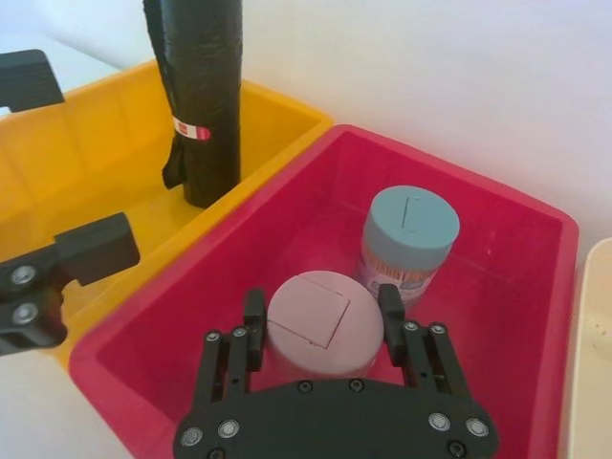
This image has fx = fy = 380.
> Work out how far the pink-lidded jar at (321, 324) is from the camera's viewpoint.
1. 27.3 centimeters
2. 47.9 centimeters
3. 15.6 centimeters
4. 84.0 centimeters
3. 15.6 centimeters
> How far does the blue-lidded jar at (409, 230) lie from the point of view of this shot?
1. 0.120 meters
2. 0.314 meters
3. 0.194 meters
3. 0.194 meters
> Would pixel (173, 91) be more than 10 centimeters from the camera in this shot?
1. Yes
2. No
1. Yes
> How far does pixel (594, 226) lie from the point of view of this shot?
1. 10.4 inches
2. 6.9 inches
1. 10.4 inches
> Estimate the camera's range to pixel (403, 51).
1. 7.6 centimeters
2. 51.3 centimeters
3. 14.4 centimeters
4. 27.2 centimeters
4. 27.2 centimeters
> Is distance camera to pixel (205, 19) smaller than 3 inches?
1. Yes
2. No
2. No
